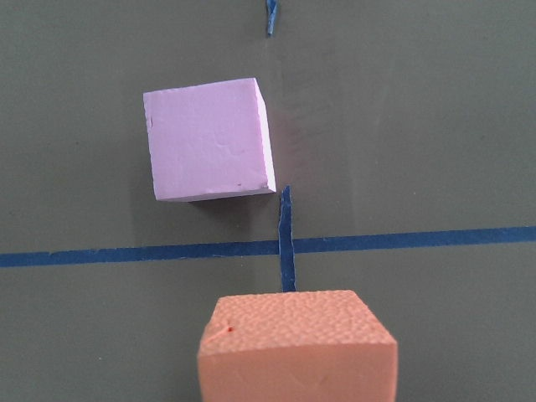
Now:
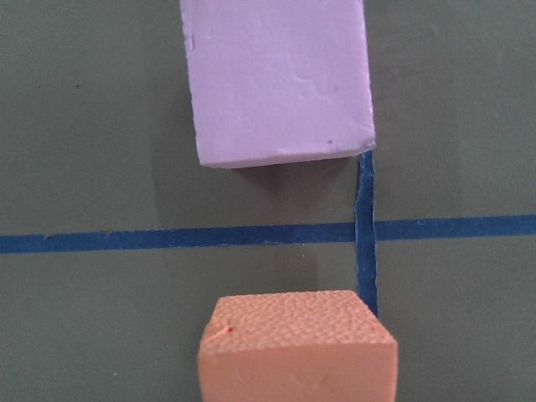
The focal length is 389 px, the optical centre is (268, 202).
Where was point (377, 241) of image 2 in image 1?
[294, 253]
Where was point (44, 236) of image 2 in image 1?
[49, 253]
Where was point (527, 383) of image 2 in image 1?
[409, 361]
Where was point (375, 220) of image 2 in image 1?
[293, 238]
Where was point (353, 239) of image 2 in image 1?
[277, 252]
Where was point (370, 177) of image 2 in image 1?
[288, 207]
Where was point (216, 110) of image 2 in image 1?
[166, 165]
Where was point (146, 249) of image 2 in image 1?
[125, 262]
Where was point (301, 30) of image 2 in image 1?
[220, 114]
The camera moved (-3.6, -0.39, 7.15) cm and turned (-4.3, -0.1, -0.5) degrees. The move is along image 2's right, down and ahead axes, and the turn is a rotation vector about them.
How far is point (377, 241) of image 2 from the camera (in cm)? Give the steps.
Match in image 1: (294, 253)
Lens distortion: small
Without the rotation = (294, 253) rotated by (4.3, 0.1, 0.5) degrees = (294, 224)
Shift in x = 294 - 377 = -83 px
Pixels from centre = 294 - 268 = 26 px
Depth = (focal length * move right - pixels from centre * move ahead) / shift = (389 * (-3.6) - 26 * 7.15) / (-83) = (-1400.4 - 185.9) / (-83) = -1586.3 / (-83) = 19.1 cm
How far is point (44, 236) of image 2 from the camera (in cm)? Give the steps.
Match in image 1: (49, 253)
Lens distortion: small
Without the rotation = (49, 253) rotated by (4.3, 0.1, 0.5) degrees = (51, 222)
Shift in y = 222 - 236 = -14 px
Pixels from centre = 222 - 202 = 20 px
Depth = (focal length * move down - pixels from centre * move ahead) / shift = (389 * (-0.39) - 20 * 7.15) / (-14) = (-151.71 - 143) / (-14) = -294.71 / (-14) = 21.1 cm
